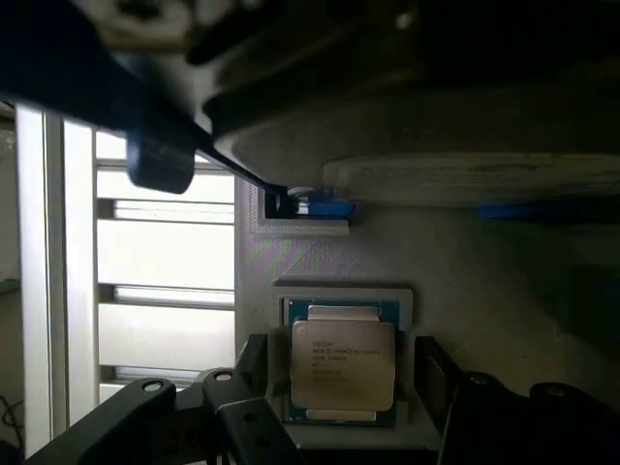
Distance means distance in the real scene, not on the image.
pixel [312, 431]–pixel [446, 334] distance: 7.1 cm
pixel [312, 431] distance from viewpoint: 16.4 cm
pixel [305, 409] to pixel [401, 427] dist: 4.1 cm
